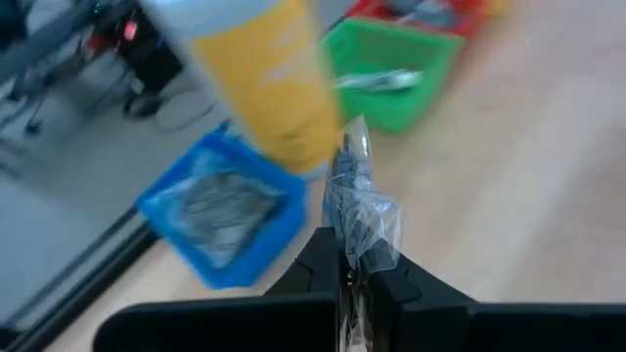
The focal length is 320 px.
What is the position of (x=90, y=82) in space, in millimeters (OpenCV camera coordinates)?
(-1699, -737, 2367)

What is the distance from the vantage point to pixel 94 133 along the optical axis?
225.1 centimetres

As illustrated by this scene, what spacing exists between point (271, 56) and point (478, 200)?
0.220 metres

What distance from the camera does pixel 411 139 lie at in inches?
13.73

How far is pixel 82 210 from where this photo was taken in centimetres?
183.4

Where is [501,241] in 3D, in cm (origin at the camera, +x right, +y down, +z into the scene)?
(15.7, 5.1, 26.5)

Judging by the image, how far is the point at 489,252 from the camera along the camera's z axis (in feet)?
0.861

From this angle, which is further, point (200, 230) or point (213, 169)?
point (213, 169)

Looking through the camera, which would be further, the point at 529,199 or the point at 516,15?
the point at 516,15

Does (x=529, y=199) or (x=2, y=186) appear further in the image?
(x=2, y=186)

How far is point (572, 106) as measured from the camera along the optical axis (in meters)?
0.316

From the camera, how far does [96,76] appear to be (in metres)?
2.381

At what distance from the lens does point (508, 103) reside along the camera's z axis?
340 millimetres

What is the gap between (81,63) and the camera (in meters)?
2.235

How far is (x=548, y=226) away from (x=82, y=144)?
270.6 centimetres

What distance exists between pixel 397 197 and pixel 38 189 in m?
2.609

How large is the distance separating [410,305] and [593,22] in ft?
1.590
